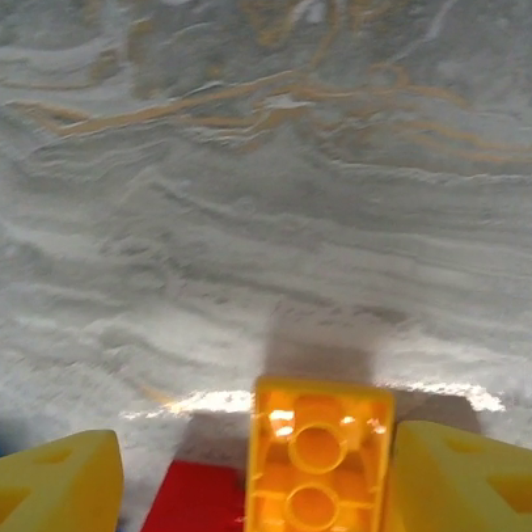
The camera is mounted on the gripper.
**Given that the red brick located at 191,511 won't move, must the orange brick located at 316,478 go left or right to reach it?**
left

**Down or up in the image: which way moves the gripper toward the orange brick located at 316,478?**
down

